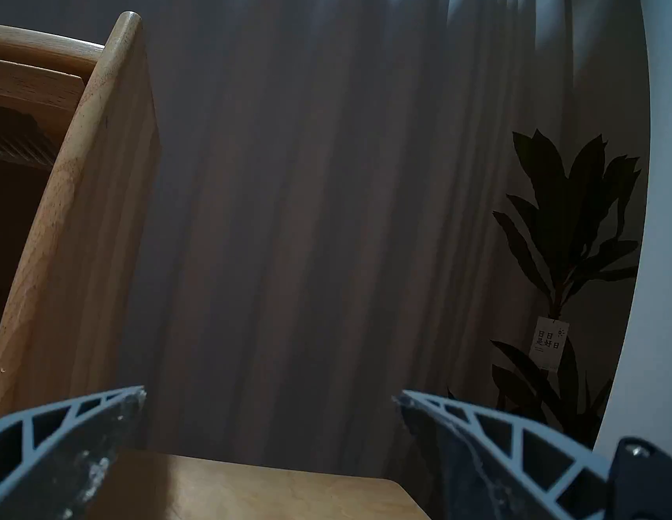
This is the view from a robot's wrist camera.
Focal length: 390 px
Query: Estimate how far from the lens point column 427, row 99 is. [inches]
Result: About 47.7 in.
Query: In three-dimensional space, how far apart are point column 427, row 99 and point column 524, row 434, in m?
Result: About 1.280 m.
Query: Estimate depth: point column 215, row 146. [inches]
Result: About 40.0 in.
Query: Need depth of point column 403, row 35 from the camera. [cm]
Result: About 120.2 cm.
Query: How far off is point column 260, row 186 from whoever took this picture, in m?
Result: About 1.043 m.
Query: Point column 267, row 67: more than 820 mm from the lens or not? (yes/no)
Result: Yes.
